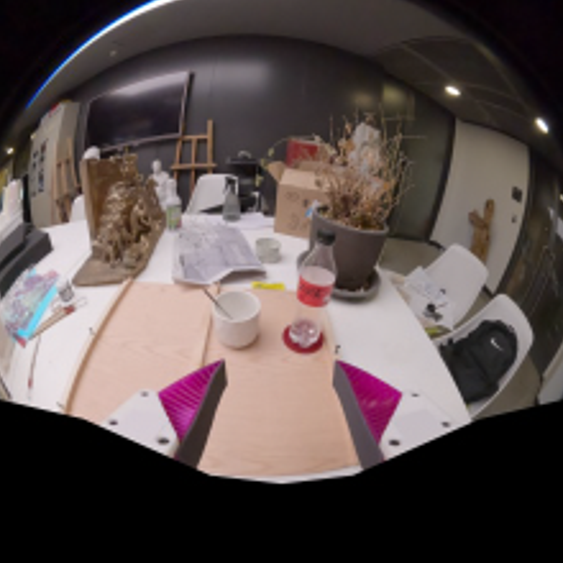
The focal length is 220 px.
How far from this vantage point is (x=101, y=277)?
1.638 feet

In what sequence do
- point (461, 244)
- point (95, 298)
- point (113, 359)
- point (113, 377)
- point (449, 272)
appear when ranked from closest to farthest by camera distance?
1. point (113, 377)
2. point (113, 359)
3. point (95, 298)
4. point (449, 272)
5. point (461, 244)

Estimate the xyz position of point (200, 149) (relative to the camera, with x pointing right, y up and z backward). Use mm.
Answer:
(-888, 1445, -2027)

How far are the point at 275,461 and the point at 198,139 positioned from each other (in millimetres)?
2640

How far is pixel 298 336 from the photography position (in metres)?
0.423

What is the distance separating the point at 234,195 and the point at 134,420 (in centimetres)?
98.6

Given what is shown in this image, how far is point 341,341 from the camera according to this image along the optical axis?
48.1cm

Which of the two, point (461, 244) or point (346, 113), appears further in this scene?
point (461, 244)

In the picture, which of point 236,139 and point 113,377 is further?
point 236,139

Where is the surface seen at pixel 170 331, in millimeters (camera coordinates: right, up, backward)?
(-243, -109, -436)

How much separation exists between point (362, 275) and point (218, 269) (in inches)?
16.06

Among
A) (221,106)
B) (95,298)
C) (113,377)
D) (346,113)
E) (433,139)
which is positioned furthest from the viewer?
(433,139)

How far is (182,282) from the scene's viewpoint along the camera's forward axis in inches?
22.37

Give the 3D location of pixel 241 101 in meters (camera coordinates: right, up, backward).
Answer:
(-0.431, 1.939, -1.776)

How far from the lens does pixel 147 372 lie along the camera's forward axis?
342mm

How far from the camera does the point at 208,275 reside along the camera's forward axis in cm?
61.1

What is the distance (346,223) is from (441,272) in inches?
42.50

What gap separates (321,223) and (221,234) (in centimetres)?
44.6

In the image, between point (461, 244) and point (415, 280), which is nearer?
point (415, 280)

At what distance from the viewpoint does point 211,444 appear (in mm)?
261

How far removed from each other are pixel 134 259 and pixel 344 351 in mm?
622

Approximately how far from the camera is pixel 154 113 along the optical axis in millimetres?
1574

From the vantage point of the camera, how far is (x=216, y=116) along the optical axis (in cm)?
183.4
